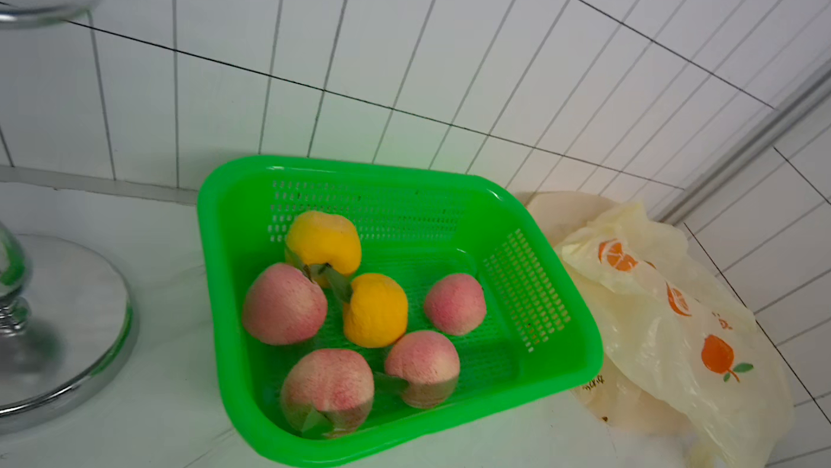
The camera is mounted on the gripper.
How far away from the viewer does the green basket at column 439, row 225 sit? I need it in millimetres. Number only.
522
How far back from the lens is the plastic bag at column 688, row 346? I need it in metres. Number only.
0.45
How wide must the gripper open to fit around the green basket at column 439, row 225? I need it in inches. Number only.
10
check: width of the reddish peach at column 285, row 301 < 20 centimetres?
yes
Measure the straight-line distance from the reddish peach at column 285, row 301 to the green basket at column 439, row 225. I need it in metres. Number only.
0.25
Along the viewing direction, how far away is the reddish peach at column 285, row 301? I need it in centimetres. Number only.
33
